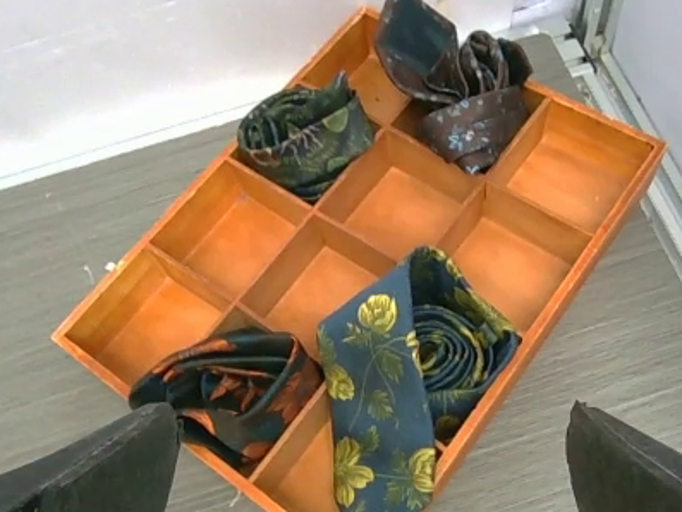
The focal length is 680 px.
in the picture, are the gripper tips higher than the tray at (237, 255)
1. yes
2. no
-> 2. no
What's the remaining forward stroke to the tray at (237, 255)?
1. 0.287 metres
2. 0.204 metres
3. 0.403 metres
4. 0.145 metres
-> 1. 0.287 metres
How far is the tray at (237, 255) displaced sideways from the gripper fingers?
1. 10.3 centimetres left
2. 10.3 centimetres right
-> 1. 10.3 centimetres left
